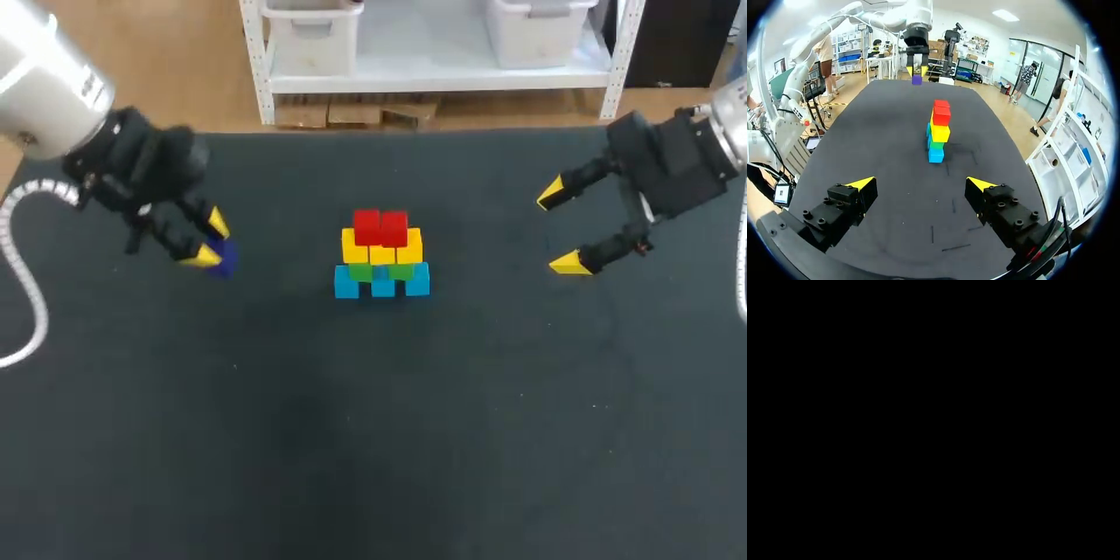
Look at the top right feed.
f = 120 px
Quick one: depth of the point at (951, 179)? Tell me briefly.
Roughly 25.9 cm.
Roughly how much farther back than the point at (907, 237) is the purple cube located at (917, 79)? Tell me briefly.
Just about 21.3 cm.
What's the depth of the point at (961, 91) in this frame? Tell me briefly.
That's 67.2 cm.
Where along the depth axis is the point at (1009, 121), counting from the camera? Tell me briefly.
Roughly 204.2 cm from the viewpoint.
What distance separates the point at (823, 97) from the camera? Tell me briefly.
Looks like 199.5 cm.
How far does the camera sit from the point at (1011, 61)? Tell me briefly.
Maybe 300.8 cm.
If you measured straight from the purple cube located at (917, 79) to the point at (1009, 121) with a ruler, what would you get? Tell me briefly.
roughly 238.8 cm
